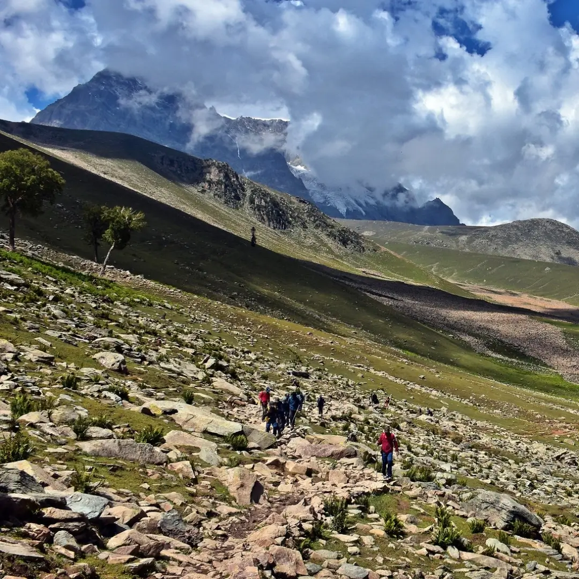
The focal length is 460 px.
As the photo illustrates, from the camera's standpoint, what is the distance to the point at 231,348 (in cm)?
3800

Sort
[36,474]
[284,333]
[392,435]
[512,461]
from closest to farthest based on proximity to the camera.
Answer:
[36,474], [392,435], [512,461], [284,333]

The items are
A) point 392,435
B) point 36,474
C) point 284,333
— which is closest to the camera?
point 36,474

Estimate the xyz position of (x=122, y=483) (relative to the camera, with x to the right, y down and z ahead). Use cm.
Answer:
(-397, 462, 1085)

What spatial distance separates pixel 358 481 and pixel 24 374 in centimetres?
1234

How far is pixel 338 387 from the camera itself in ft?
123

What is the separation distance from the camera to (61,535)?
7625 mm

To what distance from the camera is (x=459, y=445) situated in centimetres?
2920

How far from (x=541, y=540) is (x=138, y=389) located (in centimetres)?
1577

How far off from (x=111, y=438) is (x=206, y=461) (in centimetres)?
295

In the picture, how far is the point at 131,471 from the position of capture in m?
11.8

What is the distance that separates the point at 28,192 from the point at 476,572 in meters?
52.3

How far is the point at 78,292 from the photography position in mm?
36406

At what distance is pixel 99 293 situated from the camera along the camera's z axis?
132 ft

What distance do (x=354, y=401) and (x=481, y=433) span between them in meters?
10.6

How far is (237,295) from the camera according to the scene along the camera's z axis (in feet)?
247

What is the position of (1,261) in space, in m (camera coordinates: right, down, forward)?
(-22.95, -2.20, 36.34)

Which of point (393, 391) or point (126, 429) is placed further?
point (393, 391)

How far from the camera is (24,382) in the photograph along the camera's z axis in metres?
15.3

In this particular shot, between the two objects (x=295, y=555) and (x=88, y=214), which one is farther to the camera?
(x=88, y=214)

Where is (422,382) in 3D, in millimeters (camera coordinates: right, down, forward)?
(14548, 10199, 50031)

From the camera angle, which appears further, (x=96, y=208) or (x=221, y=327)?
(x=96, y=208)

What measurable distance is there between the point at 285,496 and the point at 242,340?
30.4 meters
